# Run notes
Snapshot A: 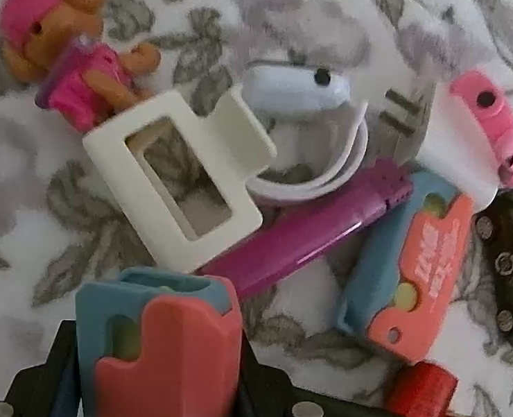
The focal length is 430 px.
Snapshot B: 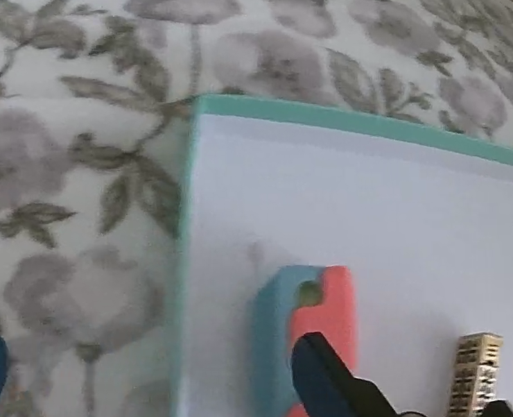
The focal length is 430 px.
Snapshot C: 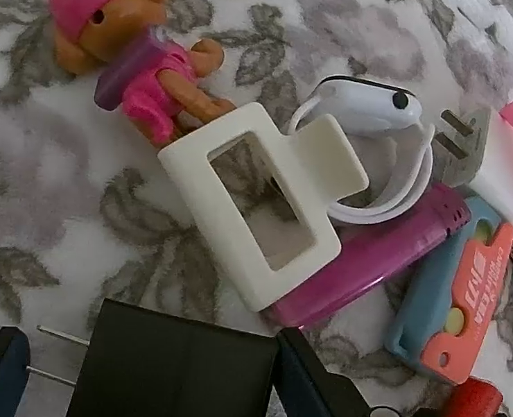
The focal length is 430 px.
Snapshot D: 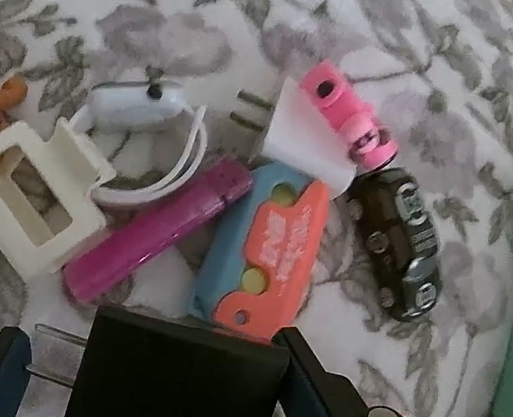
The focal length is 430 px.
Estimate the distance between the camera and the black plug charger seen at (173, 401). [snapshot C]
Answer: About 3.8in.
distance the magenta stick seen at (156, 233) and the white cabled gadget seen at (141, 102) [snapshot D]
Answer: About 1.9in.
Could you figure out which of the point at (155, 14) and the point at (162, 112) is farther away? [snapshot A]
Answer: The point at (155, 14).
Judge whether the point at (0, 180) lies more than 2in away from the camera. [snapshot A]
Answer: Yes.
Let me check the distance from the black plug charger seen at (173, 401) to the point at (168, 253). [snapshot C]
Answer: About 1.9in.
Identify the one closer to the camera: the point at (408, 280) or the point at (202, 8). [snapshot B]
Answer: The point at (408, 280).
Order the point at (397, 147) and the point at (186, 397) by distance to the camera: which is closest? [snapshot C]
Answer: The point at (186, 397).
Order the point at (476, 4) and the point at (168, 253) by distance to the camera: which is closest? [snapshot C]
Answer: The point at (168, 253).
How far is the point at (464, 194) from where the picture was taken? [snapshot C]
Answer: About 6.3in.
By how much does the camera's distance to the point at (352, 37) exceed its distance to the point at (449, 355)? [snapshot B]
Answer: About 2.8in.
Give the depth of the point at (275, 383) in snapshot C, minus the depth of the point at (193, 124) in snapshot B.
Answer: -2.6in.
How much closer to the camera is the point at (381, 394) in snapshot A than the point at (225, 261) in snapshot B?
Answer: 1.4in.
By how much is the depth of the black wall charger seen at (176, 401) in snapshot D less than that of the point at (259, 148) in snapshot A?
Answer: 0.9in.
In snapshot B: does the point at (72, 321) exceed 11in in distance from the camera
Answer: No.
